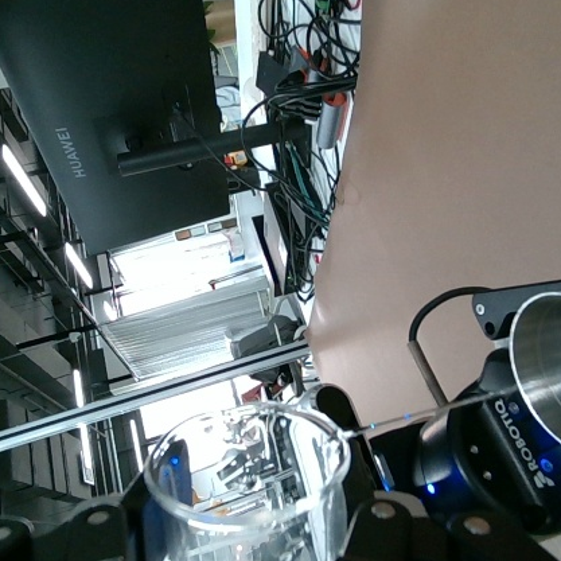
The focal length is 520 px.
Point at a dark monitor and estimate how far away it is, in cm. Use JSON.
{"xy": [100, 51], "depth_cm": 79.1}
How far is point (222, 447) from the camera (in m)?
0.151
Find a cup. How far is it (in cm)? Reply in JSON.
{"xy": [244, 479], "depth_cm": 15.1}
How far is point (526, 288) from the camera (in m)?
0.216
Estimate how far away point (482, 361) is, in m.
0.504
